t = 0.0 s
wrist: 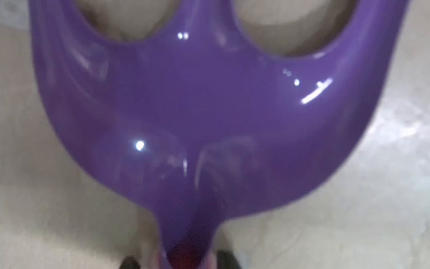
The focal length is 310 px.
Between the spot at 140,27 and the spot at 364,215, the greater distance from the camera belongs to the spot at 364,215.
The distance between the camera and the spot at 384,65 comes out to six centimetres.
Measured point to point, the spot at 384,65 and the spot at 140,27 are five centimetres apart.
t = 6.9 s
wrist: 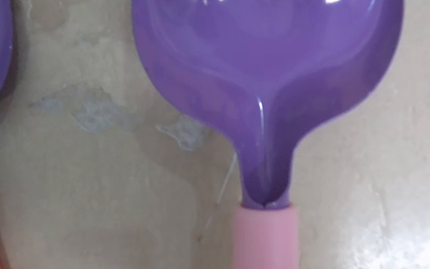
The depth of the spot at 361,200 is ten centimetres.
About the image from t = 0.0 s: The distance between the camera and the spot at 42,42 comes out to six centimetres.
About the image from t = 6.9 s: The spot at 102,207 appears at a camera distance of thirteen centimetres.
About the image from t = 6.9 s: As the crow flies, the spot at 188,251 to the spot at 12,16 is ten centimetres.
